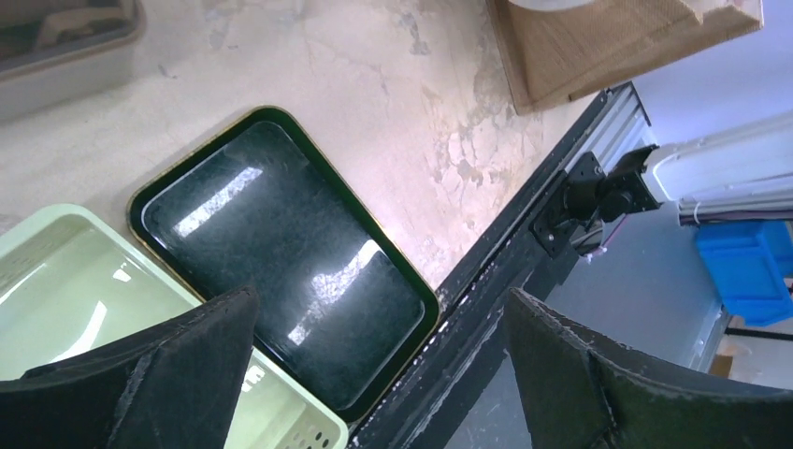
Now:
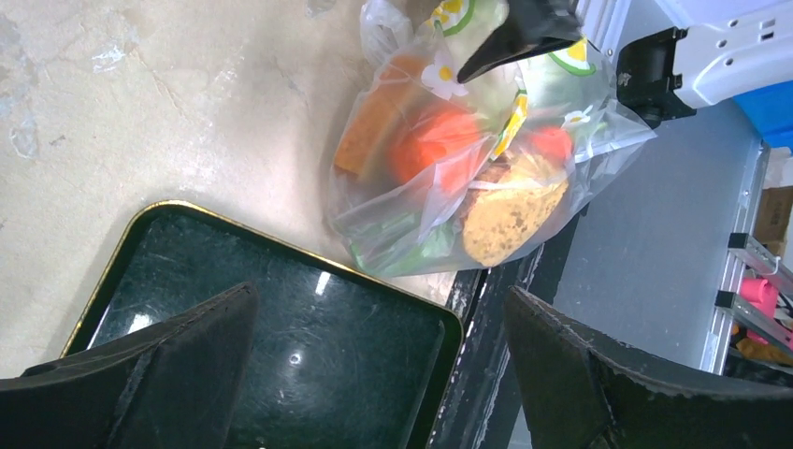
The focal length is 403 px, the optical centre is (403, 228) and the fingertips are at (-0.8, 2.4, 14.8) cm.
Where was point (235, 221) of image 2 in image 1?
[315, 143]
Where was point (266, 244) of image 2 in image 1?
[326, 175]
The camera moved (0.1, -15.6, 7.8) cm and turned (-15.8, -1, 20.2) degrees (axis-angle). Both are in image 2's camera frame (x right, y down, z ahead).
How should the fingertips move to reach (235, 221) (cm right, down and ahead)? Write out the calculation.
In image 1: (315, 143)
Lens distortion: small
Without the rotation = (315, 143) rotated by (15.8, 1, -20.2) degrees = (268, 59)
Parallax in y = 59 - 221 = -162 px
Pixels from centre = 59 - 228 = -169 px
Depth = (focal length * move down - pixels from centre * move ahead) / parallax = (403 * (-15.6) - (-169) * 7.8) / (-162) = (-6286.8 - (-1318.2)) / (-162) = -4968.6 / (-162) = 30.7 cm
Right of the camera = (x - centre x) * depth / focal length = (235 - 403) * 30.7 / 403 = -12.8 cm
Down from the camera = (y - centre y) * depth / focal length = (221 - 228) * 30.7 / 403 = -0.5 cm
From the fingertips = (right, down, depth) - fingertips = (-12.8, -0.5, 30.7) - (-0.8, 2.4, 14.8) = (-12.0, -2.9, 15.9) cm
Between the fingers? no
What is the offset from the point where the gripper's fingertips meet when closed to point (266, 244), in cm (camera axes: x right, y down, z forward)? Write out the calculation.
In image 1: (326, 175)
Lens distortion: small
Without the rotation = (326, 175) rotated by (15.8, 1, -20.2) degrees = (294, 89)
Parallax in y = 89 - 244 = -155 px
Pixels from centre = 89 - 228 = -139 px
Depth = (focal length * move down - pixels from centre * move ahead) / parallax = (403 * (-15.6) - (-139) * 7.8) / (-155) = (-6286.8 - (-1084.2)) / (-155) = -5202.6 / (-155) = 33.6 cm
Right of the camera = (x - centre x) * depth / focal length = (266 - 403) * 33.6 / 403 = -11.4 cm
Down from the camera = (y - centre y) * depth / focal length = (244 - 228) * 33.6 / 403 = 1.3 cm
From the fingertips = (right, down, depth) - fingertips = (-11.4, 1.3, 33.6) - (-0.8, 2.4, 14.8) = (-10.6, -1.1, 18.8) cm
Between the fingers? no
